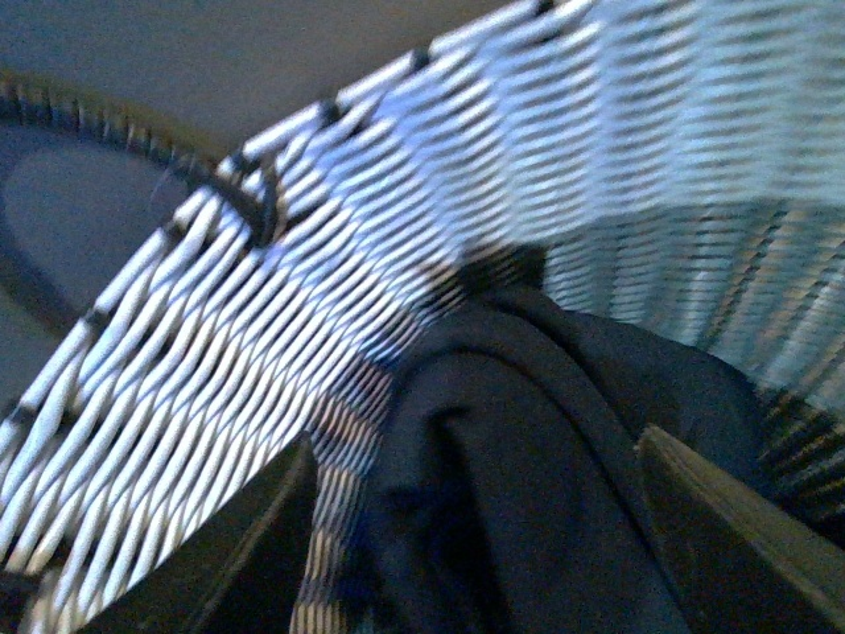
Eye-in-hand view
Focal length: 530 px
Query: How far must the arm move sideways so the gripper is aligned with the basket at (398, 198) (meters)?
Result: 0.019 m to the left
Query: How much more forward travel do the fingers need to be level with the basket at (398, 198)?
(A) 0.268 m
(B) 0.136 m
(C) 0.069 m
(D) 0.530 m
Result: B
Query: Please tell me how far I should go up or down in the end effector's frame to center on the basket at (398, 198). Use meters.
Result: 0.006 m up
